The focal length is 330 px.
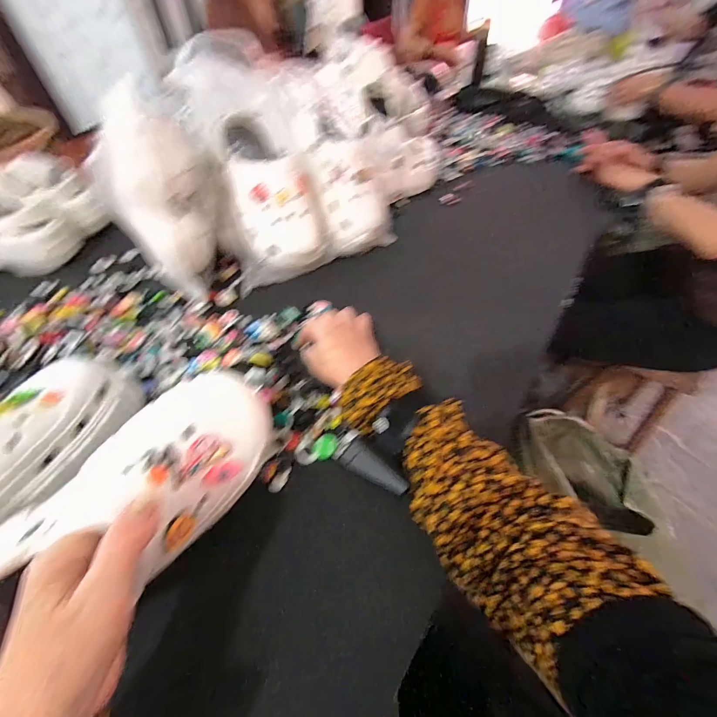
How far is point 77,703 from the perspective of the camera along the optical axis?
158 millimetres

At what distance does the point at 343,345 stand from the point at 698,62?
193.4cm

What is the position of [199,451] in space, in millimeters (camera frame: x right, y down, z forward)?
(-120, 70, 247)

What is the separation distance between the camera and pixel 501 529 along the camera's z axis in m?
0.260

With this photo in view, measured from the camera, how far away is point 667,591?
20.5 cm

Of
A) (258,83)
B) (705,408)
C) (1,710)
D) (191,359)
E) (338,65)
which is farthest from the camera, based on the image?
(705,408)

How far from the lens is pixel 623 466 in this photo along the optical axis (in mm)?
895

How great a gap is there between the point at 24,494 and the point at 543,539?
1.354ft

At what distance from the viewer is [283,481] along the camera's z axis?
0.334m

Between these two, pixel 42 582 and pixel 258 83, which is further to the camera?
pixel 258 83

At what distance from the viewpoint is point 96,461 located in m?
0.264

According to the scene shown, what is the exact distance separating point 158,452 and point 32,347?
1.307ft

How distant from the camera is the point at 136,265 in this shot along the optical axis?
582mm

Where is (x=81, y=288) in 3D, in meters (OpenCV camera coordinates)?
(-0.445, -0.112, 0.529)

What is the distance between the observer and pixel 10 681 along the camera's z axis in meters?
0.153

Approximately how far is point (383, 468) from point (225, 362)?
25.1 centimetres

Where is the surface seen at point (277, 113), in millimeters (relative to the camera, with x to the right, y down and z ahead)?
(-126, -379, 510)

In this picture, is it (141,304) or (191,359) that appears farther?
(141,304)

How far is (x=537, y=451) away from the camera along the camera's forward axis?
816 millimetres

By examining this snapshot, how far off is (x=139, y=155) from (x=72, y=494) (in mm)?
372

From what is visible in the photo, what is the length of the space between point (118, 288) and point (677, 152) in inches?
79.15

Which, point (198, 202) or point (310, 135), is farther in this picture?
point (310, 135)

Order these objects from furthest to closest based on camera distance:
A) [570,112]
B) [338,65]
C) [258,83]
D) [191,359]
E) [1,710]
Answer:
[570,112] > [338,65] > [258,83] > [191,359] > [1,710]
